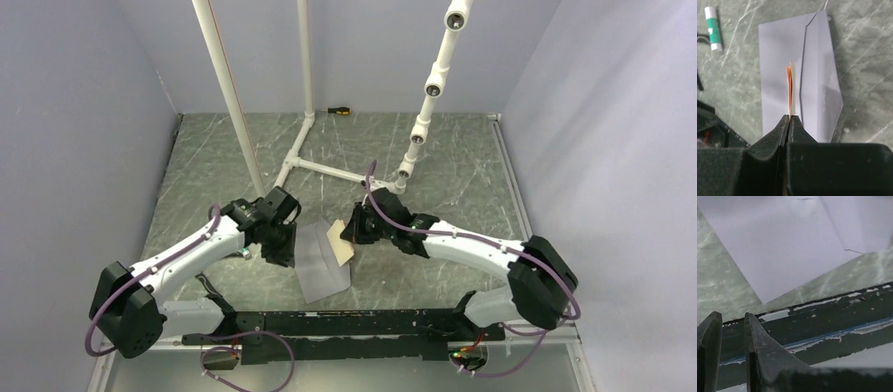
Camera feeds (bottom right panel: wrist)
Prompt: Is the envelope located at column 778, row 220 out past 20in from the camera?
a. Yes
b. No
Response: b

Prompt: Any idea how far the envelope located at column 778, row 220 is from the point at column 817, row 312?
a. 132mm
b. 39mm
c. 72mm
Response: a

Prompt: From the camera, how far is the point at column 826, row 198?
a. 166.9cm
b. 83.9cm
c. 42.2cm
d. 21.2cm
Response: d

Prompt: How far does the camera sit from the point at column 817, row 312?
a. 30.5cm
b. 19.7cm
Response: a

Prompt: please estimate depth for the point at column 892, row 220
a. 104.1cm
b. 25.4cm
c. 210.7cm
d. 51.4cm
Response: b

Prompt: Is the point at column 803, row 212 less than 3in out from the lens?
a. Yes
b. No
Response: b

